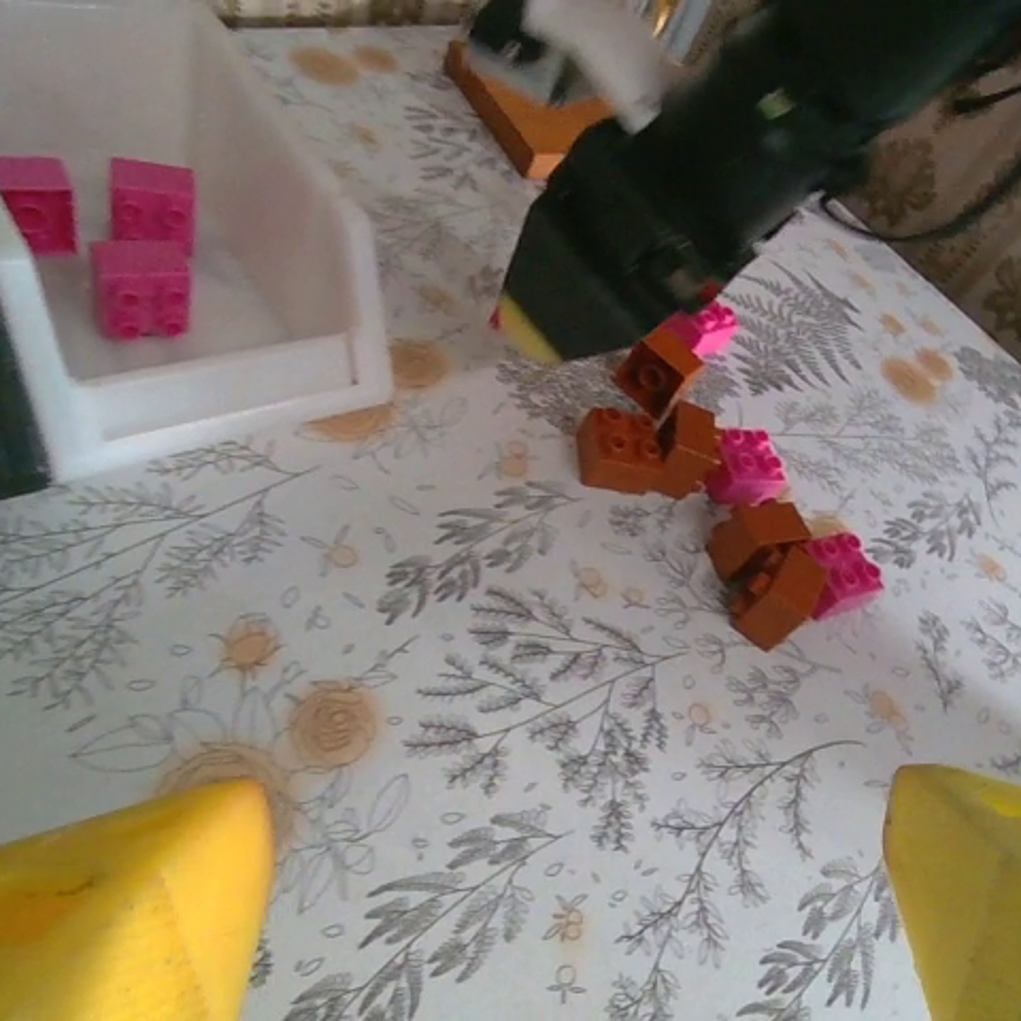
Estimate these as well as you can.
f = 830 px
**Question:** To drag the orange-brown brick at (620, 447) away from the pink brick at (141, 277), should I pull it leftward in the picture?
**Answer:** no

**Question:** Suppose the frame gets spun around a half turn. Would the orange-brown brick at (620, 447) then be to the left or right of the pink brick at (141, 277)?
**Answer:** left

